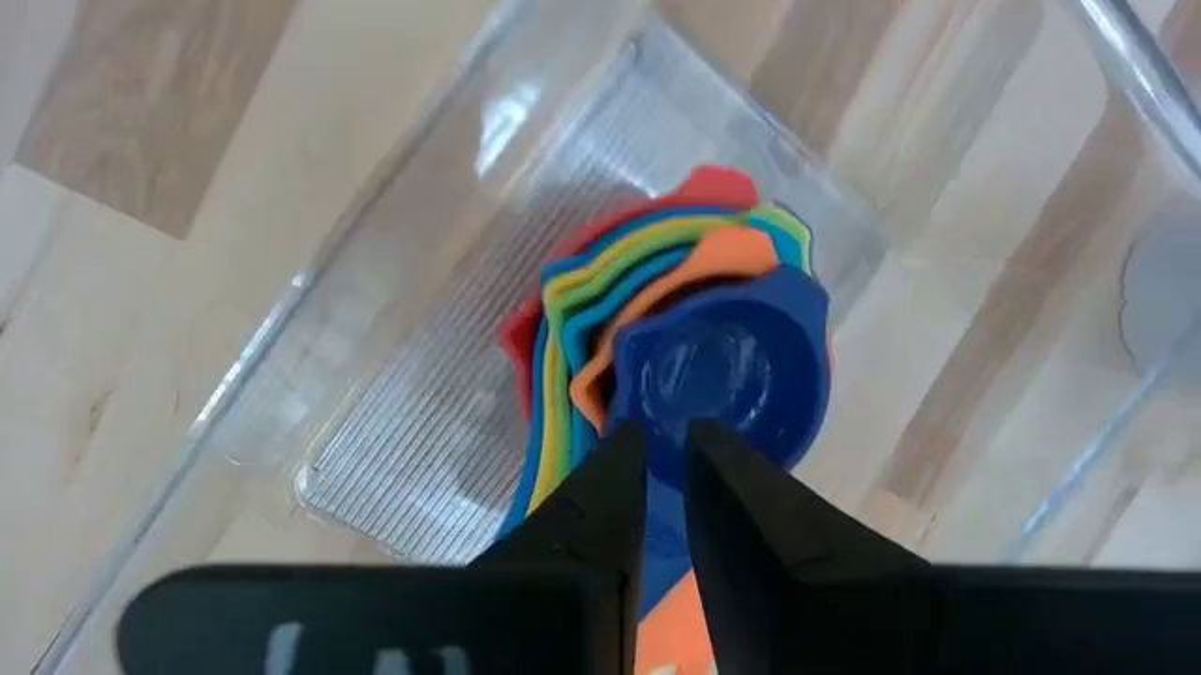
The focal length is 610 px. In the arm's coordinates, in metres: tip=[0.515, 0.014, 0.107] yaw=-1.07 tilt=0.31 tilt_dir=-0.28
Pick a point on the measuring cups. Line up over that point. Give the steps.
Measuring cups: pixel (695, 338)
Spot straight below the gripper: (623, 403)
Offset right in the image ~ 0.018 m
Offset up in the image ~ 0.014 m
Image right, in the arm's axes = (cos(yaw), sin(yaw)) = (cos(-1.07), sin(-1.07)) = (0.480, -0.877)
Image up, in the arm's axes = (-sin(yaw), cos(yaw)) = (0.877, 0.480)
Move = offset right * image right + offset up * image up = 0.018 * (0.480, -0.877) + 0.014 * (0.877, 0.480) = (0.021, -0.009) m
New position = tip + move = (0.515, 0.014) + (0.021, -0.009) = (0.536, 0.005) m
Length of the move = sqrt(0.021**2 + (-0.009)**2) = 0.023 m
Already lined up (within 0.02 m)? 0.023 >= 0.02, so no
